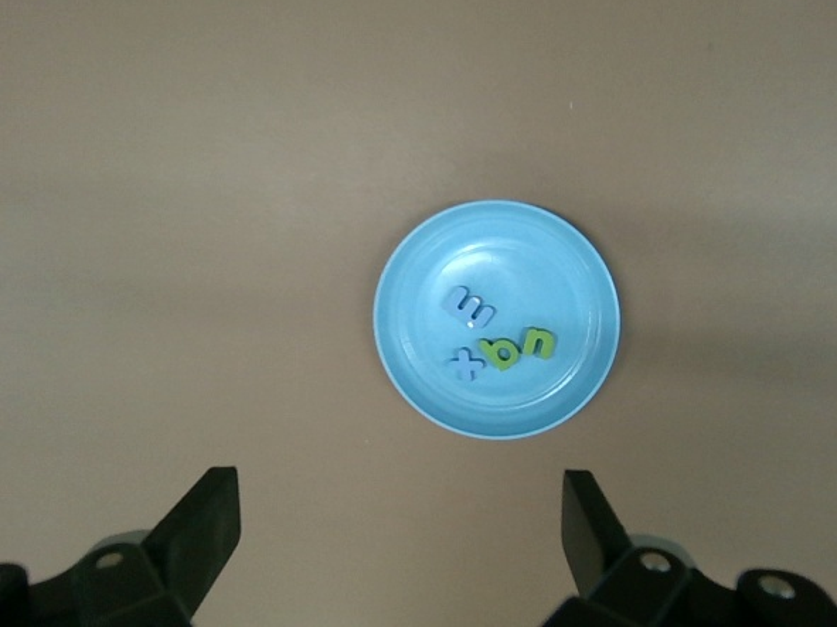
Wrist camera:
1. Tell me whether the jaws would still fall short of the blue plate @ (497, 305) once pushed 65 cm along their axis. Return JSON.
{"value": false}
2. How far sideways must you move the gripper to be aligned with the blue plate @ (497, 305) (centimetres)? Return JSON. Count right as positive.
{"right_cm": 6.3}
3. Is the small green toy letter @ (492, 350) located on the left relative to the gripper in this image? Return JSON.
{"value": false}
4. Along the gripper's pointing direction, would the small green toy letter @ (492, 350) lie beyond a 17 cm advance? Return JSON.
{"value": true}
